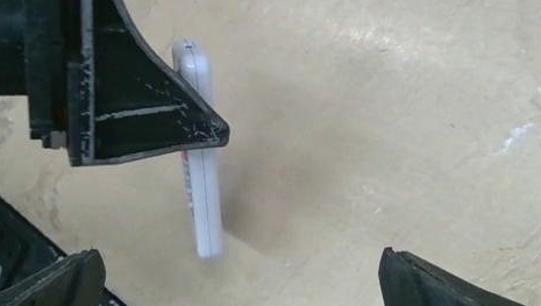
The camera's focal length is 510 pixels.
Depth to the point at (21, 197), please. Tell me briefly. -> 0.471 m.
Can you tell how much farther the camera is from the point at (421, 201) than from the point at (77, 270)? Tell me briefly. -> 0.195 m behind.
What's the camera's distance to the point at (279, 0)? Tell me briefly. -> Roughly 0.400 m.
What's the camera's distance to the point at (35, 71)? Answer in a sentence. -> The point at (35, 71) sits about 0.214 m away.
